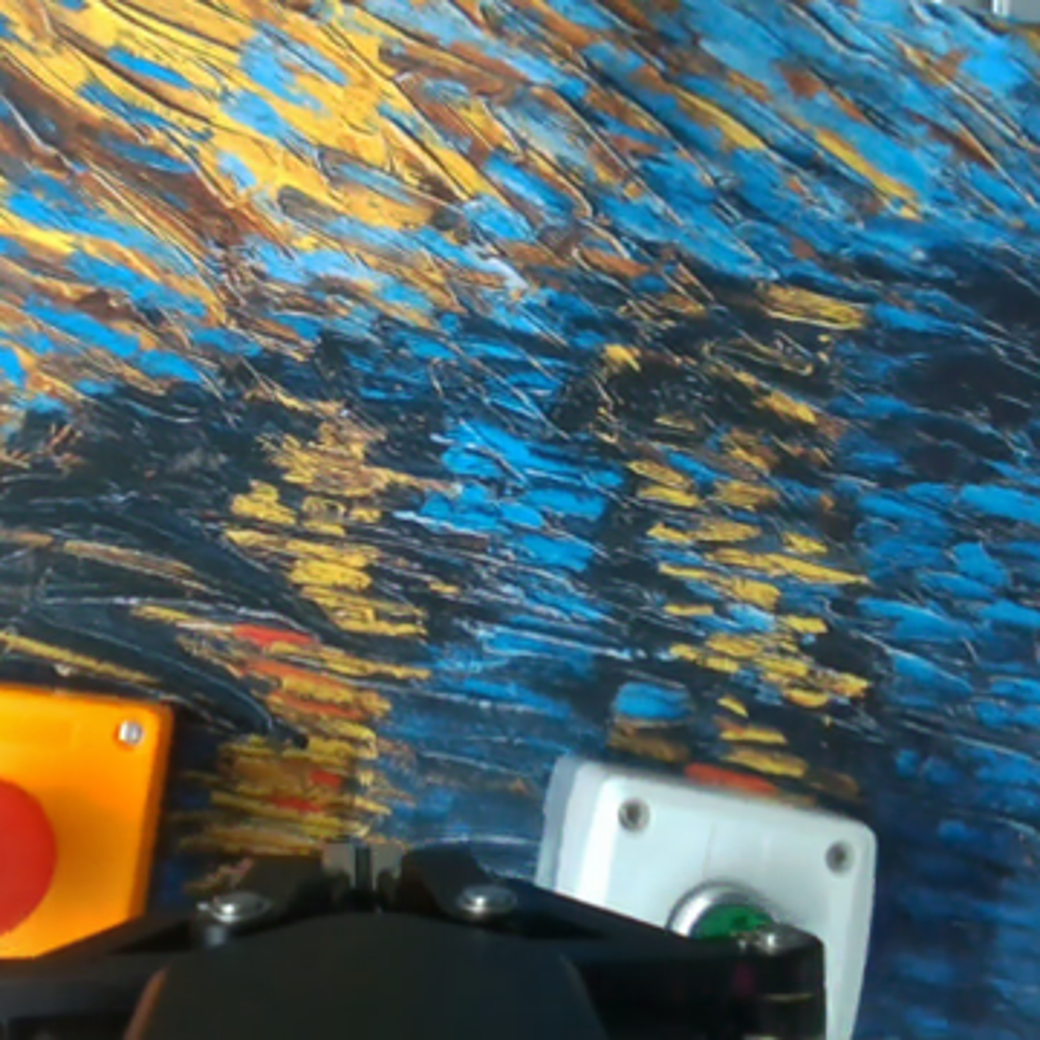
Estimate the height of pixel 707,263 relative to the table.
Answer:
0.0 inches
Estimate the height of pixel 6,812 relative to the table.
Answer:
3.3 inches
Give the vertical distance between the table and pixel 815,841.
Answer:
2.8 inches
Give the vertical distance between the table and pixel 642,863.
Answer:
2.8 inches
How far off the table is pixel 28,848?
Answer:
3.3 inches
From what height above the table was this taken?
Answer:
15.8 inches
